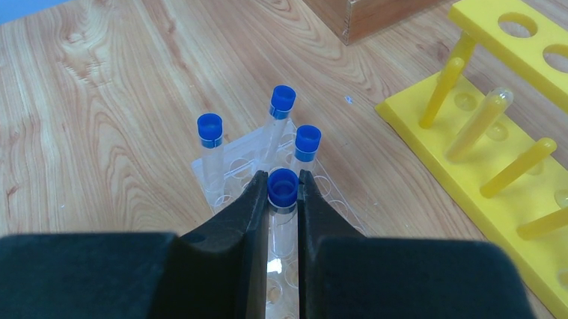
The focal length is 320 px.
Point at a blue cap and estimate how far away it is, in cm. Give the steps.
Location: (209, 121)
Edges: (208, 114), (211, 148)
Apparent span = sqrt((211 - 208)^2 + (148 - 114)^2) = 34 px
Actual span: about 1.8 cm
Depth = focal length * actual span / apparent span = 320 * 1.8 / 34 = 16.9 cm
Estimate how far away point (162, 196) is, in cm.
24.0
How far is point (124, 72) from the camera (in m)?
0.303
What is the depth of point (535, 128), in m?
0.256
